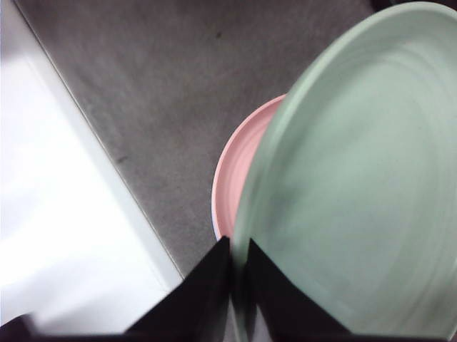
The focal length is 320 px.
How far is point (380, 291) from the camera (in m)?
0.173
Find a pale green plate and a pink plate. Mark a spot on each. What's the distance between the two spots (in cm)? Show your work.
Pale green plate: pixel (348, 202), depth ≈ 14.1 cm
Pink plate: pixel (237, 156), depth ≈ 28.8 cm
Offset in the image plane ≈ 5.4 cm
Depth offset = 28.8 - 14.1 = 14.7 cm
Distance = √(offset in the image plane² + depth offset²) = √(5.4² + 14.7²) = 15.7 cm
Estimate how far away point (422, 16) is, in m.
0.124
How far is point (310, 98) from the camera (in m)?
0.116
